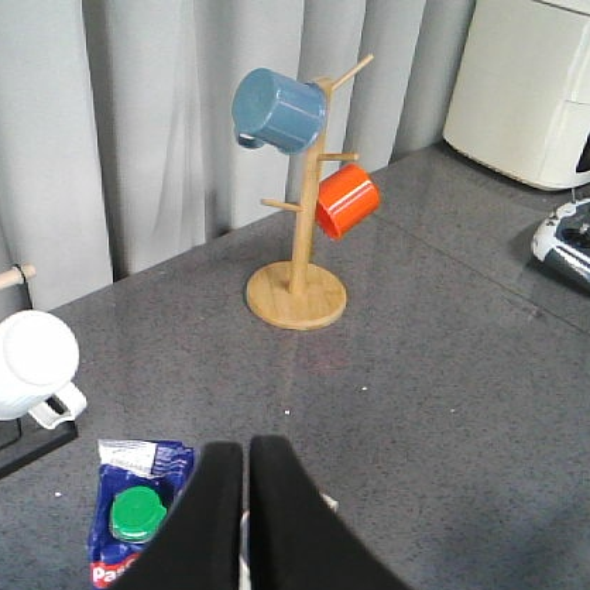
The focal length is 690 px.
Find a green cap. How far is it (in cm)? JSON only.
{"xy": [139, 511], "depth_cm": 43.6}
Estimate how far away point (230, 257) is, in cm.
96.2
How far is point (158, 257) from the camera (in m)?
0.94
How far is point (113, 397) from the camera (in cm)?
75.8
